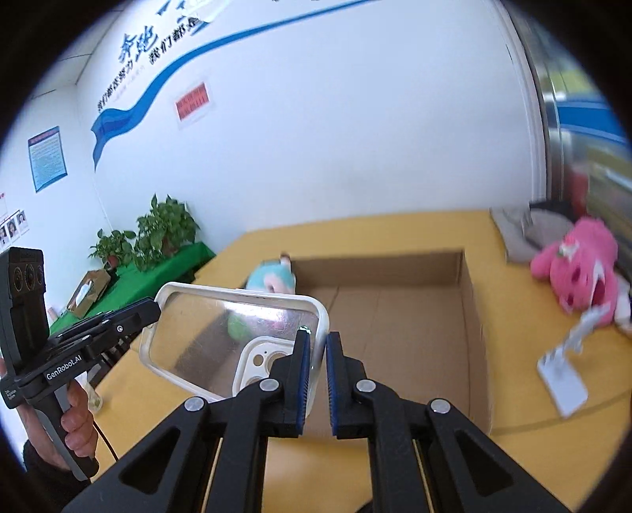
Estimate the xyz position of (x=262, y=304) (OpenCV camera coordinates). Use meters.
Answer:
(-0.034, 0.019, 0.145)

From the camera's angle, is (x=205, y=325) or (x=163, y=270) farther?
(x=163, y=270)

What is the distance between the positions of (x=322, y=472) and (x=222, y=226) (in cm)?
121.1

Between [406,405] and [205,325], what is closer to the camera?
[406,405]

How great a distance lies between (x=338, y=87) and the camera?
676 millimetres

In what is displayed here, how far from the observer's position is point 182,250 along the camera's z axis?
4.102 feet

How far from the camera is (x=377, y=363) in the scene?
0.341m

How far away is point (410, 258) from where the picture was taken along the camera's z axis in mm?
438

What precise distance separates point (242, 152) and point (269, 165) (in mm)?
147

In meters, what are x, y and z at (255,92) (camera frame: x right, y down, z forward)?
(-0.251, -0.729, 0.760)

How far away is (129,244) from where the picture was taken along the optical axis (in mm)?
1118

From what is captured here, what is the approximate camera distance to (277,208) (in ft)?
3.426

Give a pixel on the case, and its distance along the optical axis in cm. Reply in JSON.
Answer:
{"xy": [237, 339], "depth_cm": 14.1}

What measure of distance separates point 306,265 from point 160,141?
123.4 cm

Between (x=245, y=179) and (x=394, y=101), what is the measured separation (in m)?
0.711

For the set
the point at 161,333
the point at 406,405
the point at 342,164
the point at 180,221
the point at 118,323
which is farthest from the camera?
the point at 180,221

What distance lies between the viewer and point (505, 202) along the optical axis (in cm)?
68.8

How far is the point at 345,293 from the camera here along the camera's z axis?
20.06 inches

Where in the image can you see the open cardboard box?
(470, 300)
